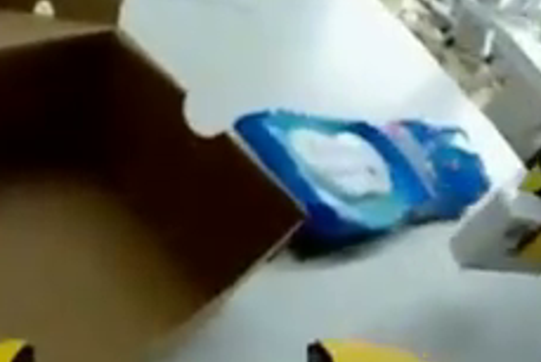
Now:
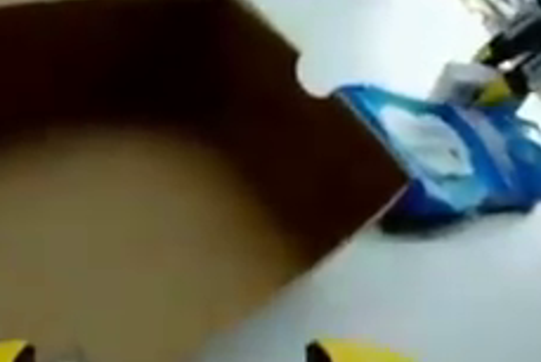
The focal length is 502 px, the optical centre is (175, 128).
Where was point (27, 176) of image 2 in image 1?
out of view
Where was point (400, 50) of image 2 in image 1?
[320, 67]
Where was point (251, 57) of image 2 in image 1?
[140, 100]
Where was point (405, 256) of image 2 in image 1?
[325, 278]
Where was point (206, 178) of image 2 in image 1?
[110, 221]
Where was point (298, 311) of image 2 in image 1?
[209, 345]
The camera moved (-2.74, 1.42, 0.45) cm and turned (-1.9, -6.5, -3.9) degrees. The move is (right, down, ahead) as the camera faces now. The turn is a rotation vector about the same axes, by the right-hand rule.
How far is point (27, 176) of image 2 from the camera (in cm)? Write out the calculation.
Match in image 1: out of view, so can't triangulate
Estimated depth ≈ 24.9 cm
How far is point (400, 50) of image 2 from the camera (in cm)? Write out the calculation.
Match in image 1: (320, 67)
Lens distortion: too large to triangulate
Estimated depth ≈ 55.6 cm
